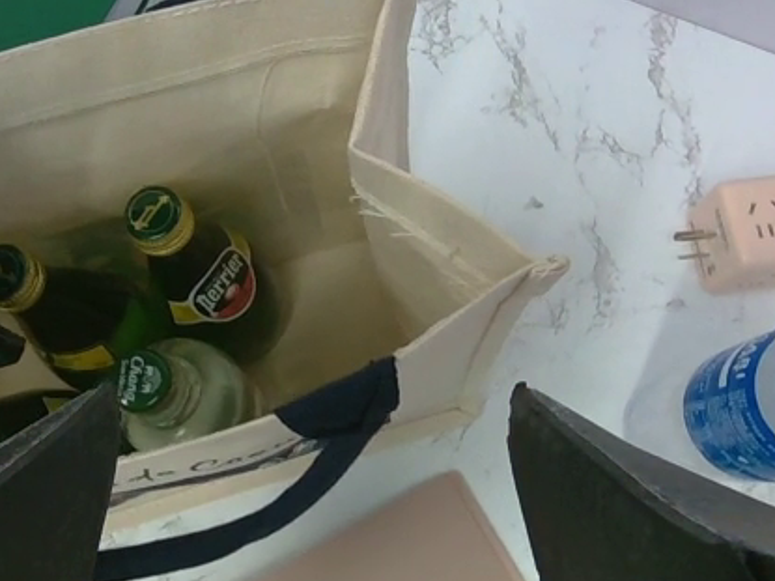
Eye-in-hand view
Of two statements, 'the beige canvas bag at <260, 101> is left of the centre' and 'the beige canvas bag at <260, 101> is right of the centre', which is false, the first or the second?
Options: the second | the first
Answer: the second
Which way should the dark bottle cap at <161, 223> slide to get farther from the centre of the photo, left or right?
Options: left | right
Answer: left
